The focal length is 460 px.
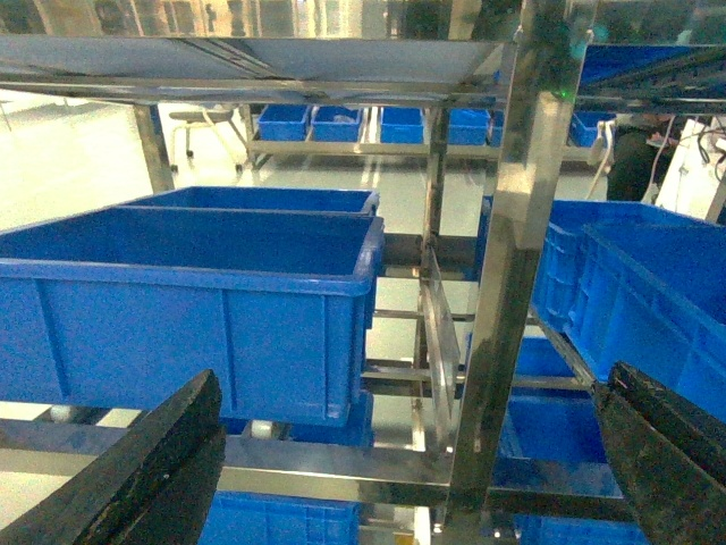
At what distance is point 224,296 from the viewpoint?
1.433 feet

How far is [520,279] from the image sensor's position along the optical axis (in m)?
0.317

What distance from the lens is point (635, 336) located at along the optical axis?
1.617ft

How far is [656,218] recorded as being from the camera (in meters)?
1.002

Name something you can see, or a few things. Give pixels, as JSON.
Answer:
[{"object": "pale glossy floor", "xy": [79, 170]}]

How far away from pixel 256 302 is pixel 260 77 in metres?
0.251

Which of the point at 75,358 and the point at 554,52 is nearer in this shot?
the point at 554,52

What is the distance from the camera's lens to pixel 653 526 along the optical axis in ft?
0.281

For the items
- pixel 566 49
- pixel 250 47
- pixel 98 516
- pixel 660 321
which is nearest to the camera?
pixel 98 516

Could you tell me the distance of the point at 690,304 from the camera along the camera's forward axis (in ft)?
1.306

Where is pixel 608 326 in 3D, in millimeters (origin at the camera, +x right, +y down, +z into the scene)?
(283, 51, 553)

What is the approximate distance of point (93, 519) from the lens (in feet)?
0.200

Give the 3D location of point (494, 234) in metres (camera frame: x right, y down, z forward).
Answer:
(0.079, -0.033, 0.302)

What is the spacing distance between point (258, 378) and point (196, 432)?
0.402 m

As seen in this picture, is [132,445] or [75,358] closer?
[132,445]

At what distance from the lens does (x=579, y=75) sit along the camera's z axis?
0.820 feet

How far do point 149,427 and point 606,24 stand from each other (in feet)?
0.901

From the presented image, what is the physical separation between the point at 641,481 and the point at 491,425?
1.024 ft
